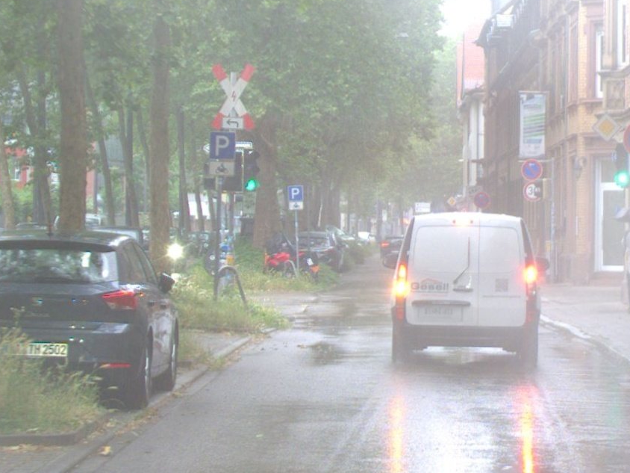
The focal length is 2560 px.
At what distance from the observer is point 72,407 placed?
58.1 feet

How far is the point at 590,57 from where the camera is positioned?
7372cm

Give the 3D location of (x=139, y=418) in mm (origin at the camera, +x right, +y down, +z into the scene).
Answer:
(-1362, 1402, 19894)

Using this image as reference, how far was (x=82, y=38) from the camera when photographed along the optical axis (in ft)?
90.2

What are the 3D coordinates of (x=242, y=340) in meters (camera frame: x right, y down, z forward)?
(-0.95, 1.35, 33.56)

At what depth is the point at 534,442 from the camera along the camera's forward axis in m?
29.4

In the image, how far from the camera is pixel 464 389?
29.5 meters

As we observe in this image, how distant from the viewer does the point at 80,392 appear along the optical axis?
1815 cm

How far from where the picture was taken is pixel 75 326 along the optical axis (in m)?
20.4

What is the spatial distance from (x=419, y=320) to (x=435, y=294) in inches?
17.2

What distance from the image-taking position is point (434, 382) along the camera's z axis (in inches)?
1164

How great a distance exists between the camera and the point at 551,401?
2949 cm

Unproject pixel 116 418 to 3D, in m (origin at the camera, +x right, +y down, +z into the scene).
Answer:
(-1.44, 1.32, 18.72)
